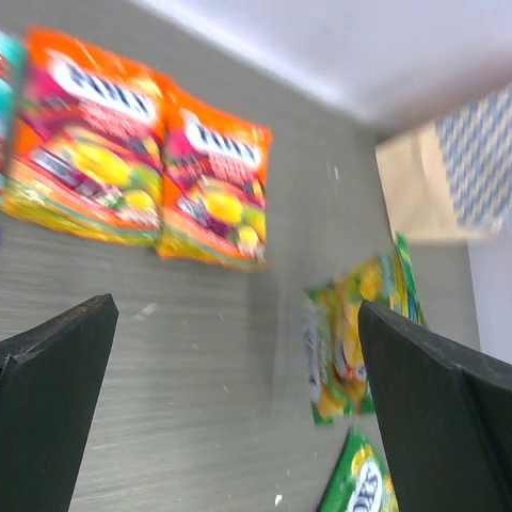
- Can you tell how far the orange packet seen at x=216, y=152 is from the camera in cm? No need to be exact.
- That's 43 centimetres.
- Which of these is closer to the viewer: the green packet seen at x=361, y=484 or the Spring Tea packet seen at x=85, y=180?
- Going with the Spring Tea packet.
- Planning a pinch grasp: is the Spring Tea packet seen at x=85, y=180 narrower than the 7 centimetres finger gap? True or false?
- False.
